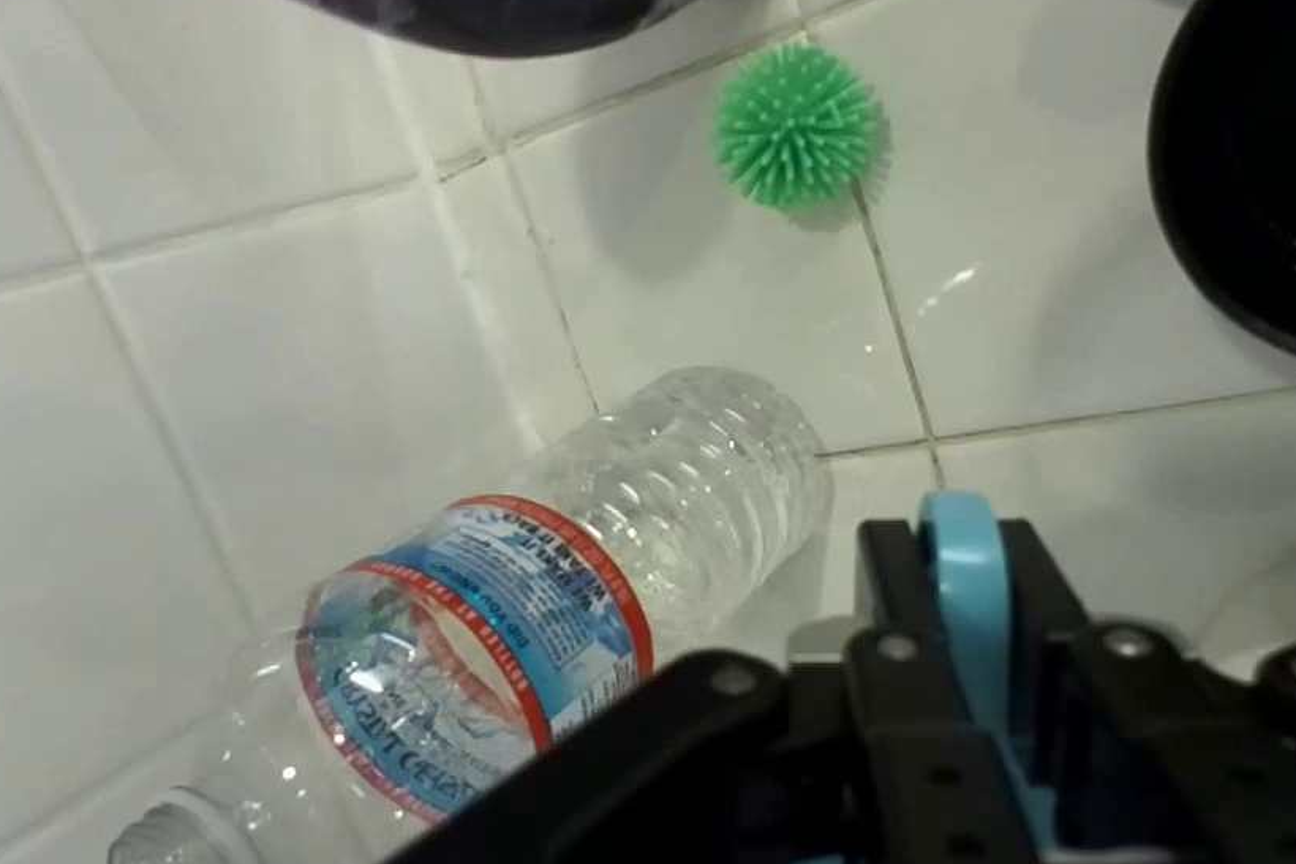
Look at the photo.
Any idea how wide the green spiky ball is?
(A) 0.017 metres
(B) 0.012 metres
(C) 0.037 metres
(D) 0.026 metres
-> C
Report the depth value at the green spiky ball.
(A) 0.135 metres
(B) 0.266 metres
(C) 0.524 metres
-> B
